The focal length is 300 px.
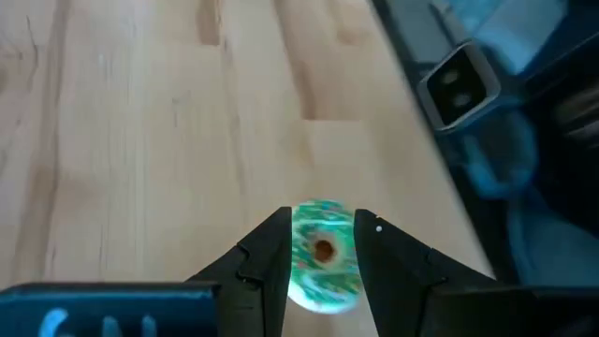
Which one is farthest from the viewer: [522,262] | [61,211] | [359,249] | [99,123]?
[522,262]

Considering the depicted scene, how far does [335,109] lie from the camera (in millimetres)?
198

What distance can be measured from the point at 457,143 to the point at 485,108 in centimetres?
3.3

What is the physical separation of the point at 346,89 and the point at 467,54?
3.00 inches

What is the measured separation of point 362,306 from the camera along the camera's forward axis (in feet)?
0.48

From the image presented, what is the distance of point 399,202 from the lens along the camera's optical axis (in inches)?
7.12

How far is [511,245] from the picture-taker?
0.19m

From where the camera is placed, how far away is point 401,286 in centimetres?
7.0

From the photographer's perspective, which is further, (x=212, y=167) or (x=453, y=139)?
(x=453, y=139)

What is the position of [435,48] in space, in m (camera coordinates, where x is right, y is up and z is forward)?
(0.119, 0.110, 0.267)

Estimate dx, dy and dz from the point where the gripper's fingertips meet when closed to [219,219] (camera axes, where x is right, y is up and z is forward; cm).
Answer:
(-4.9, -0.4, 3.4)

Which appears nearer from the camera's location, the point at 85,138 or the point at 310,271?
the point at 310,271

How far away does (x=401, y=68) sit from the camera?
240 mm

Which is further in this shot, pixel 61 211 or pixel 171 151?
pixel 171 151

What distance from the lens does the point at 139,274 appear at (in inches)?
4.85

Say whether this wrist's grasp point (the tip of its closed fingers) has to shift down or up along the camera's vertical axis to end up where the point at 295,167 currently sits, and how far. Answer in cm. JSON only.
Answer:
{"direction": "up", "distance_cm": 2.2}

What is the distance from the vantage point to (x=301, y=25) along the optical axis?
0.739ft

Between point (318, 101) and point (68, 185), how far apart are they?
0.14 meters

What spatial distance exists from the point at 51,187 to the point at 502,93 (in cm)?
23.2

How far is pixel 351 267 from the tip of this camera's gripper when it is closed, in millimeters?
24

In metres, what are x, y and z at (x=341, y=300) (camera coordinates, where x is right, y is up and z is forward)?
(0.014, -0.047, 0.111)

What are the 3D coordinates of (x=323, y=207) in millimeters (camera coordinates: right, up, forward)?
(10, -16, 139)

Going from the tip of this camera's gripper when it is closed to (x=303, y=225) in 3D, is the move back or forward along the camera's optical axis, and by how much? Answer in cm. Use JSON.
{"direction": "forward", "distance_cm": 2.0}

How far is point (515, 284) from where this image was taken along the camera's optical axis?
7.10 inches

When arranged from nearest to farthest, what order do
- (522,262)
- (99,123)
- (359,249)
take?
(359,249), (99,123), (522,262)

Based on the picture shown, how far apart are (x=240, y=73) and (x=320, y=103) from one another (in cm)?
5.4

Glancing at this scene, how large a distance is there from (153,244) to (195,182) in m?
0.03
